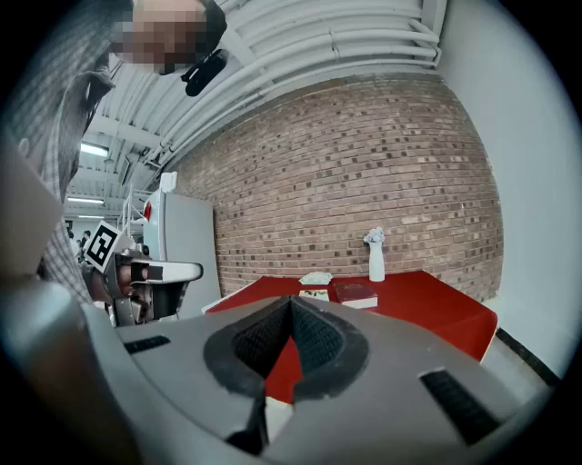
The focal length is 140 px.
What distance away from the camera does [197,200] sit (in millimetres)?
1135

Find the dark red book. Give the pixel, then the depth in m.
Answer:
[356, 291], 0.559 m

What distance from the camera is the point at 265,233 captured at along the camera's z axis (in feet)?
3.70

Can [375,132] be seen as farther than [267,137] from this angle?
No

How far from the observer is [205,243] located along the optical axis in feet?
3.86

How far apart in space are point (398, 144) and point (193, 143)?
2501mm

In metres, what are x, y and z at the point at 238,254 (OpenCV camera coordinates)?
(-0.487, 0.222, 1.240)

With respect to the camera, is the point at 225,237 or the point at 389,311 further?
the point at 225,237

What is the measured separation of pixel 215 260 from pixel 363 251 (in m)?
1.32

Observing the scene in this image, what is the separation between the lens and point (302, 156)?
3.302 feet

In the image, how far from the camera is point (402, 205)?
752mm

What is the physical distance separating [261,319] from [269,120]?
61.41 inches

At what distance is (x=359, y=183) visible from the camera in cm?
85.7

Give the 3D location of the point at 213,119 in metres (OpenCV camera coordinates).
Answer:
(-0.897, -1.303, 1.210)

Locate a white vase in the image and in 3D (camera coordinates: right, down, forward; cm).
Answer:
(376, 257), at (50.5, 15.6, 72.9)

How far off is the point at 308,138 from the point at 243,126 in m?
0.81

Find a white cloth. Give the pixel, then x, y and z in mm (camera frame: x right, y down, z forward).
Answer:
[316, 279], at (165, 300, 822)

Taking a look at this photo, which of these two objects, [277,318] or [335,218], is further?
[335,218]

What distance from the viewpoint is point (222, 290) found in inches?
52.63

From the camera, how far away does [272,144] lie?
3.632 feet
